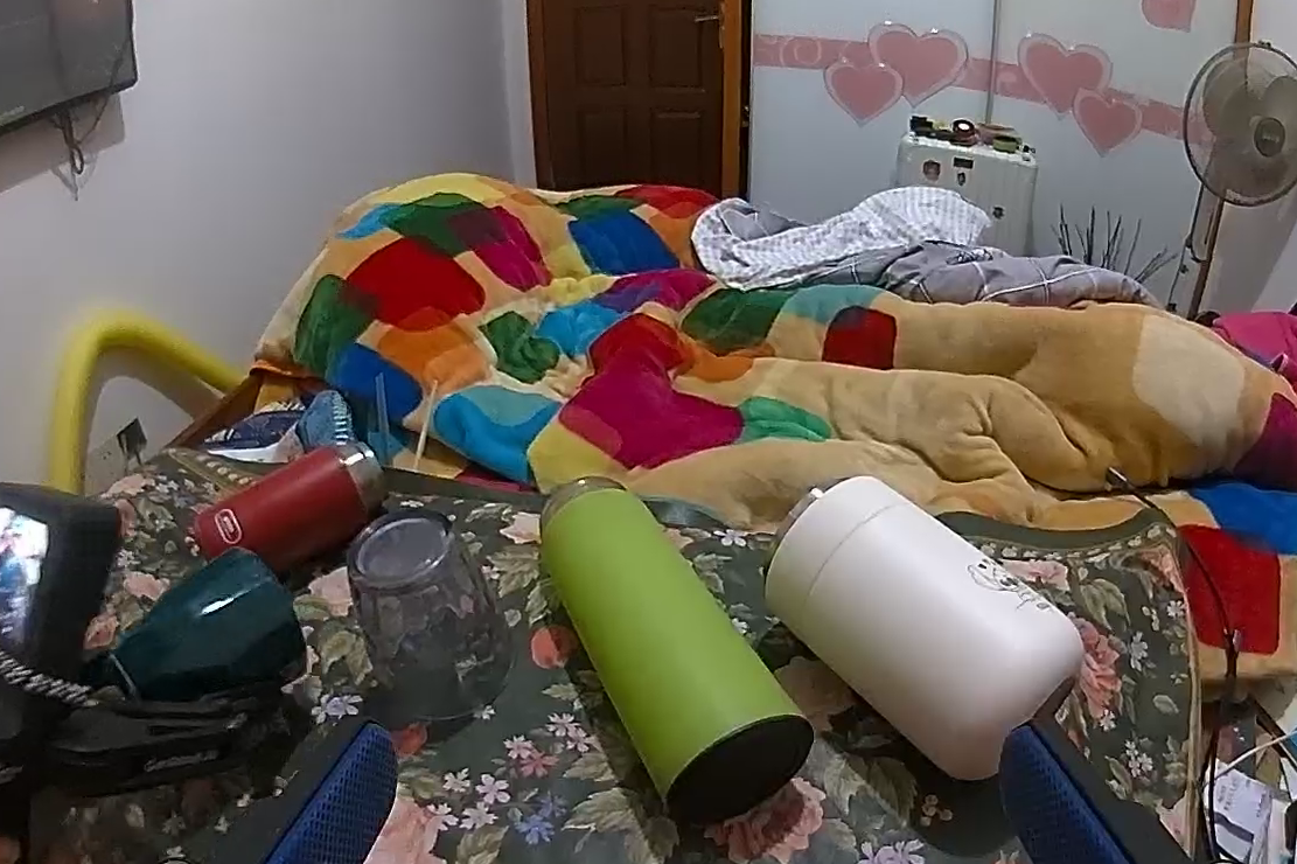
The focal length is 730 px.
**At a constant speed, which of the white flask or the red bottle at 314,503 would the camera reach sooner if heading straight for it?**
The white flask

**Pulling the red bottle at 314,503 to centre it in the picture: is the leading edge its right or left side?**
Right

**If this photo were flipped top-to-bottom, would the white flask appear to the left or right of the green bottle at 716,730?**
Right

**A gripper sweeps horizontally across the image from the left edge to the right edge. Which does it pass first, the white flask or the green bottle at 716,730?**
The green bottle

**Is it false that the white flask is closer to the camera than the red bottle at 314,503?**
No

